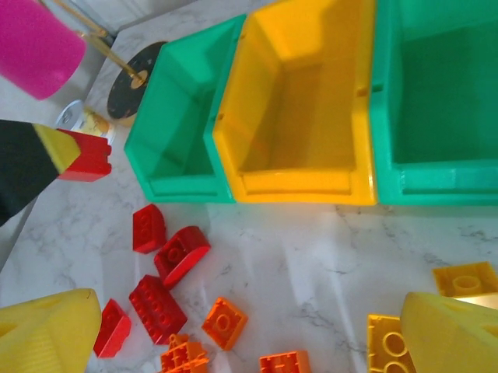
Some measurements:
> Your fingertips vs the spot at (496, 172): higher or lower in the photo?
lower
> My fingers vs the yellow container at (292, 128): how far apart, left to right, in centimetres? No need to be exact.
4 centimetres right
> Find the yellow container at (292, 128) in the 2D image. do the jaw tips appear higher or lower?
lower
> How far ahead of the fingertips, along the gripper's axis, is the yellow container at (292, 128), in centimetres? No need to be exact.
24 centimetres
